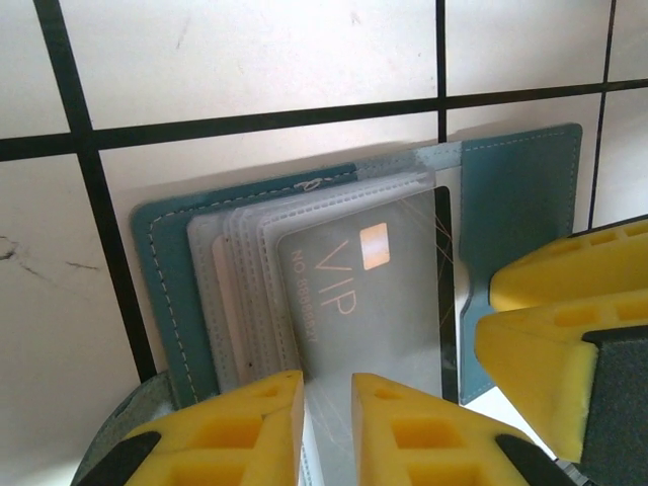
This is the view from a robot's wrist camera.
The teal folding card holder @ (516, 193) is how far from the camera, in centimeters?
It's 14.9 cm away.
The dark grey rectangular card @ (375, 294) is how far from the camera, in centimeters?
It's 10.7 cm away.
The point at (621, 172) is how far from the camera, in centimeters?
It's 19.6 cm away.
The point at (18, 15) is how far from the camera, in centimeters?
It's 7.0 cm away.
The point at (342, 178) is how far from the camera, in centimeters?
It's 10.8 cm away.
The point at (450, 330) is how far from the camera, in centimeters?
It's 12.9 cm away.
